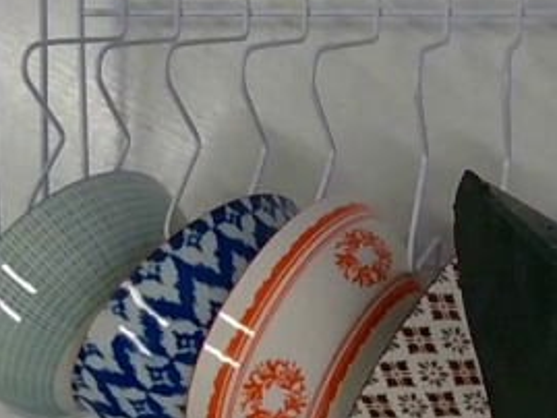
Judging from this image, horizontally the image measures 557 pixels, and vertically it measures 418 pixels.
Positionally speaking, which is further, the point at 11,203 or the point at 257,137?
the point at 11,203

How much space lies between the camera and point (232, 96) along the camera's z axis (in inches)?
15.46

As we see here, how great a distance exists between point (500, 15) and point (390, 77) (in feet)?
0.18

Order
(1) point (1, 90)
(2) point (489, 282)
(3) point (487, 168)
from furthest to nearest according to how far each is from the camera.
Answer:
1. (1) point (1, 90)
2. (3) point (487, 168)
3. (2) point (489, 282)

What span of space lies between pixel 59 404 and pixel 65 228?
6.9 cm

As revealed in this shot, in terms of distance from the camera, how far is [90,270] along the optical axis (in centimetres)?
30.2

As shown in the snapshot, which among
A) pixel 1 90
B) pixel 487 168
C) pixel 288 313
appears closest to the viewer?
pixel 288 313

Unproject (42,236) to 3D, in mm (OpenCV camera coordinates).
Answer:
(-87, 10, 302)

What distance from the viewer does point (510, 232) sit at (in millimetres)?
121

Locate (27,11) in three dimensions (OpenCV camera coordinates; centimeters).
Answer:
(-13.1, -10.3, 41.0)

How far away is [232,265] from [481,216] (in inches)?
6.42

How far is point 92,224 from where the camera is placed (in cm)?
30.8

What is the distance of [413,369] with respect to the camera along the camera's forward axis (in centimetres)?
25.9

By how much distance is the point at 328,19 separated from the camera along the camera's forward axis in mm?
373

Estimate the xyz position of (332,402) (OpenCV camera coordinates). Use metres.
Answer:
(0.017, 0.062, 0.278)

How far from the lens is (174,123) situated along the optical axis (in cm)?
40.3

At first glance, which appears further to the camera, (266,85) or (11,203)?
(11,203)

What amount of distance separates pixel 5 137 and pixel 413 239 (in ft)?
0.72

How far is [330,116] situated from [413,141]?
40mm

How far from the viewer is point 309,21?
37.5cm

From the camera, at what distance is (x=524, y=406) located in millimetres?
117

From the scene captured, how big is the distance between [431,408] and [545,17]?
0.18m

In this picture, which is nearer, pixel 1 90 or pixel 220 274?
pixel 220 274
